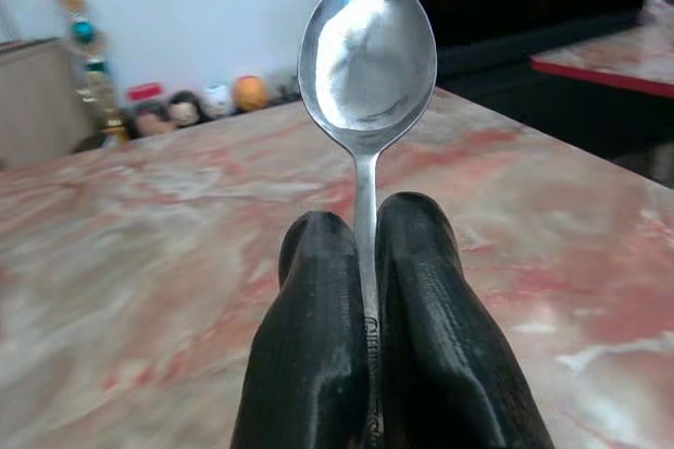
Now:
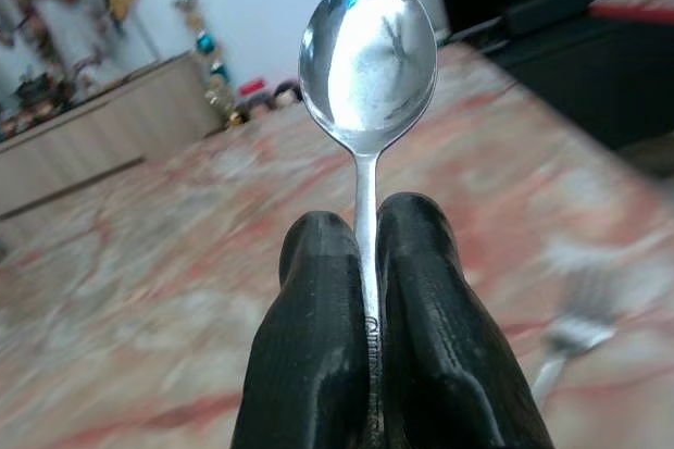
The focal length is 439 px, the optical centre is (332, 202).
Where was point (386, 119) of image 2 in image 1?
moved
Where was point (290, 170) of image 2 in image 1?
[296, 193]
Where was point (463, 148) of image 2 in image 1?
[529, 183]
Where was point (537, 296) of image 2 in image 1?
out of view
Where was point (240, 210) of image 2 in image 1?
[251, 241]
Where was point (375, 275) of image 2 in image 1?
moved
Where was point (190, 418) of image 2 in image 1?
out of view
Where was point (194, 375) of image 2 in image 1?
out of view
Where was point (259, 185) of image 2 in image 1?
[257, 209]
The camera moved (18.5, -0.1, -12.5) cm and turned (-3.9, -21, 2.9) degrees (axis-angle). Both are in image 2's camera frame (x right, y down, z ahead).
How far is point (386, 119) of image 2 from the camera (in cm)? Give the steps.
Same point in image 1: it moved, so can't triangulate
Depth by eye ≈ 12.2 cm
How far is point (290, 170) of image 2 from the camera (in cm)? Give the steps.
Same point in image 1: (296, 193)
Lens distortion: small
With the camera's turn undone = (296, 193) rotated by (3.9, 21, -2.9) degrees = (459, 159)
Disparity in x = 459 - 290 = 169 px
Pixels from centre = 459 - 332 = 127 px
Depth = (focal length * move right - pixels from centre * move ahead) / disparity = (439 * 18.5 - 127 * (-12.5)) / 169 = (8121.5 - (-1587.5)) / 169 = 9709 / 169 = 57.4 cm
